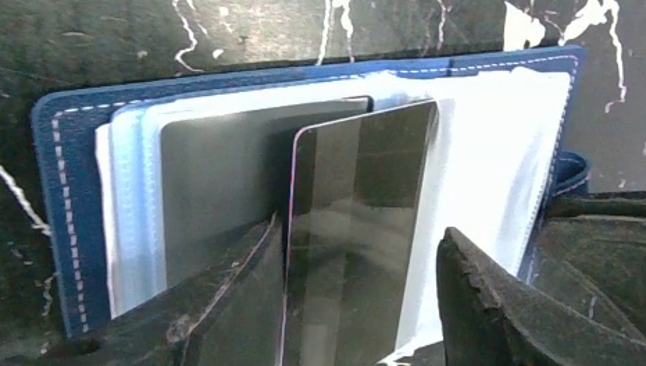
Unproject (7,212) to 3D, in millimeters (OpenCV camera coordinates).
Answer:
(-65, 6, 128)

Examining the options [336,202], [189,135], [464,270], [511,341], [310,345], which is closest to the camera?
[511,341]

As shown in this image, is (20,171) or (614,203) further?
(614,203)

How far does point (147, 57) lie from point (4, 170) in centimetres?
3.6

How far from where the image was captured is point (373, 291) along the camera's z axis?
7.18 inches

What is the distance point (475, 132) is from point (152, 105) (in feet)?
0.311

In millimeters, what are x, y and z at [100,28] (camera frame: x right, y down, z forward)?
(-43, -30, 120)

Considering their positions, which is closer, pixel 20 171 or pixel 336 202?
pixel 20 171

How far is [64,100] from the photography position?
12.2cm

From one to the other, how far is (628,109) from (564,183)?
0.045 meters

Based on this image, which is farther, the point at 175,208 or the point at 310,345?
the point at 310,345

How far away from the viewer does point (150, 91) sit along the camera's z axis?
0.424 feet

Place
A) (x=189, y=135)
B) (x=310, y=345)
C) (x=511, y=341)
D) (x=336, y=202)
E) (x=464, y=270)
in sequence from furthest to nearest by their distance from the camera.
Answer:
(x=310, y=345) > (x=336, y=202) > (x=189, y=135) > (x=464, y=270) > (x=511, y=341)

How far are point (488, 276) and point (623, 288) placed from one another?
0.347ft

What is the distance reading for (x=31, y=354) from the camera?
0.146m

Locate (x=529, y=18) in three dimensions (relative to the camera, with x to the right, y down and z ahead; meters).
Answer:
(0.062, -0.049, 0.175)

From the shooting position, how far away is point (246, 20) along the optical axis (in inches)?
5.24

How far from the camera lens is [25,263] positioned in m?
0.135

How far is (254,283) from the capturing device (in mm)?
113

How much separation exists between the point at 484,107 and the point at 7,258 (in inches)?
5.05

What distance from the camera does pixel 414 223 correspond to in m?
0.179

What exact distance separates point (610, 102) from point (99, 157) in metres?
0.178

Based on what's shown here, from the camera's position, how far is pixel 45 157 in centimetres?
12.5
